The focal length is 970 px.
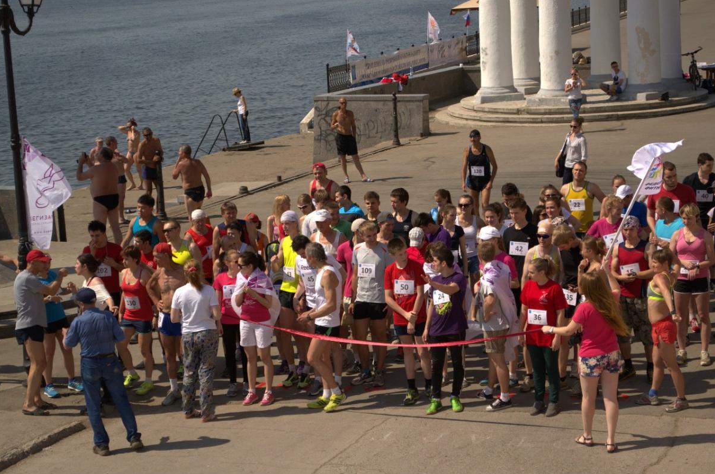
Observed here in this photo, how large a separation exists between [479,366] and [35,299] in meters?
4.78

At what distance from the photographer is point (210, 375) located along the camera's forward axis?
9678 millimetres

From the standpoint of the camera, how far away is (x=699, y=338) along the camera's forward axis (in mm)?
10729

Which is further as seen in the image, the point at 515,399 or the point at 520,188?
the point at 520,188

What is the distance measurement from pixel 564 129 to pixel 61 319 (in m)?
17.4

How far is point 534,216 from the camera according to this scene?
11.4 meters

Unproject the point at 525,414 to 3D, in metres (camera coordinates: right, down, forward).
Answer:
(1.57, 1.66, 9.08)

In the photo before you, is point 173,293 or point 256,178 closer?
point 173,293

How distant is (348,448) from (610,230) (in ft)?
13.0

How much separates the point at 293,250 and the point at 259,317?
790mm

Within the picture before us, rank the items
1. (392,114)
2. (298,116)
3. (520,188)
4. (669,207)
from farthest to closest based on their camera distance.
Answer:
(298,116) → (392,114) → (520,188) → (669,207)

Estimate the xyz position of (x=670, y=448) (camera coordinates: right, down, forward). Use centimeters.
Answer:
(257, 174, 797)

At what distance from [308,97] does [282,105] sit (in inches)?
94.9

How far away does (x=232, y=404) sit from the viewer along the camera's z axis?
10202 millimetres

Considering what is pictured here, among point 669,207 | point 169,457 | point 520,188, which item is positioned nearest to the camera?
point 169,457

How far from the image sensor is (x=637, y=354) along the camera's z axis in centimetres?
1048

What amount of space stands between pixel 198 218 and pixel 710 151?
1275 cm

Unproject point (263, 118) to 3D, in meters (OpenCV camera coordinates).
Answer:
(-5.49, -6.92, 56.50)

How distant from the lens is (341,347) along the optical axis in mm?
10140

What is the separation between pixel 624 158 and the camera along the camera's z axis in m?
20.7

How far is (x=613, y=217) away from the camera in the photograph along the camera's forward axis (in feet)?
34.7

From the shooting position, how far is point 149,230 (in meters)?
12.2

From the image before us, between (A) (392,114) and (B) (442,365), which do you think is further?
(A) (392,114)
